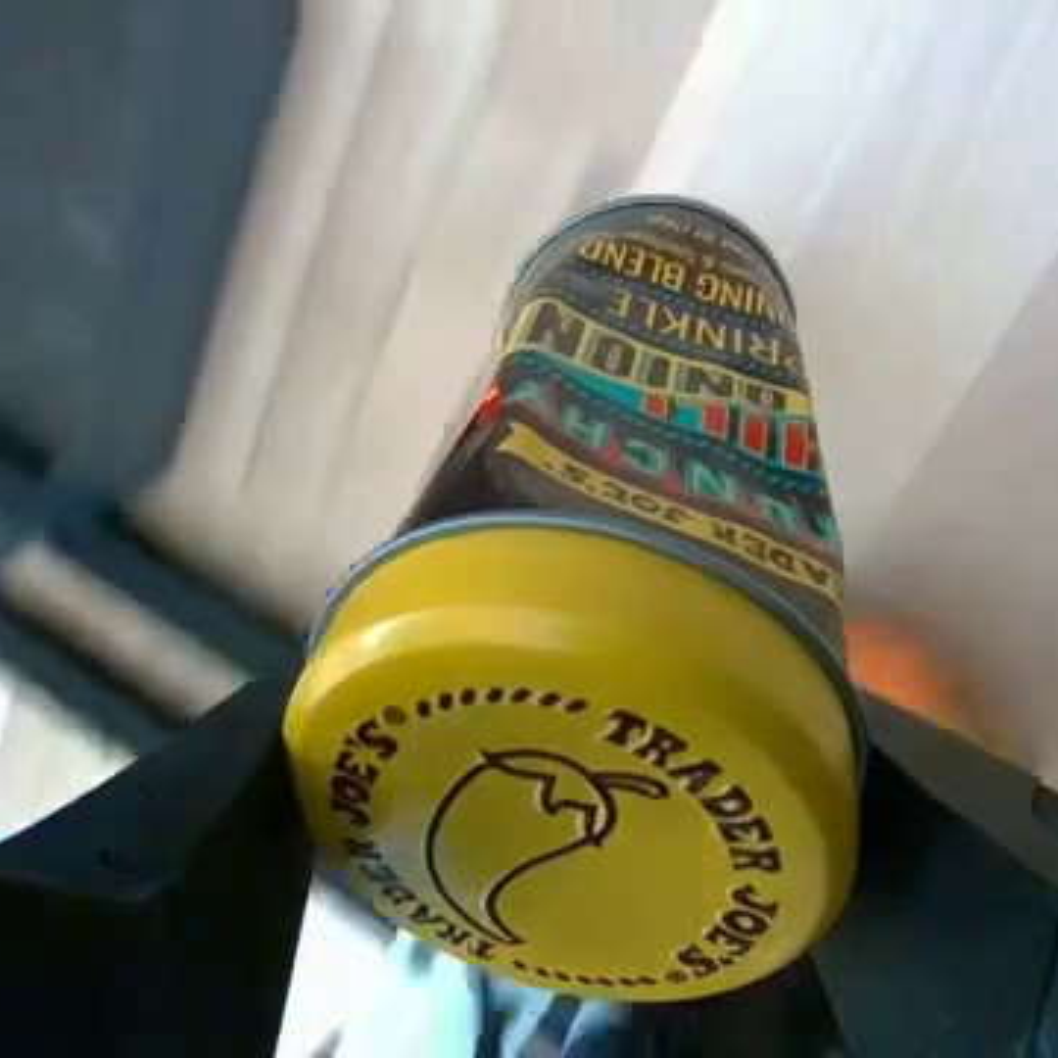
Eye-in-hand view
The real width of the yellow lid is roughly 1.7 in.
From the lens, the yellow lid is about 2.7 in away.
